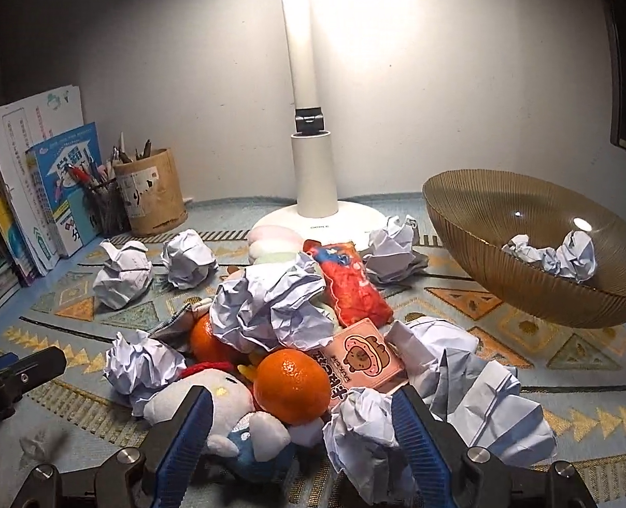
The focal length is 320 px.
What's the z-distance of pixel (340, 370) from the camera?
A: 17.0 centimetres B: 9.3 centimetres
A: 17.0 centimetres

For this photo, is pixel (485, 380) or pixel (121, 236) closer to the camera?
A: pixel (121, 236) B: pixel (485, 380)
B: pixel (485, 380)

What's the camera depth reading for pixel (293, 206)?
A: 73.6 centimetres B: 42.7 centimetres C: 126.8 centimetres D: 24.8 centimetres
B: 42.7 centimetres

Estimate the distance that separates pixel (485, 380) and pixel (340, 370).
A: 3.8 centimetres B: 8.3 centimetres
B: 8.3 centimetres

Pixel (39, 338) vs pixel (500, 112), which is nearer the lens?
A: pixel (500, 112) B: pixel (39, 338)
B: pixel (39, 338)

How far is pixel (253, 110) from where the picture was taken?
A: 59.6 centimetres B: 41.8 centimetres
B: 41.8 centimetres

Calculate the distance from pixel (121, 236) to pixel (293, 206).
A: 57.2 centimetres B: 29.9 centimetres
B: 29.9 centimetres

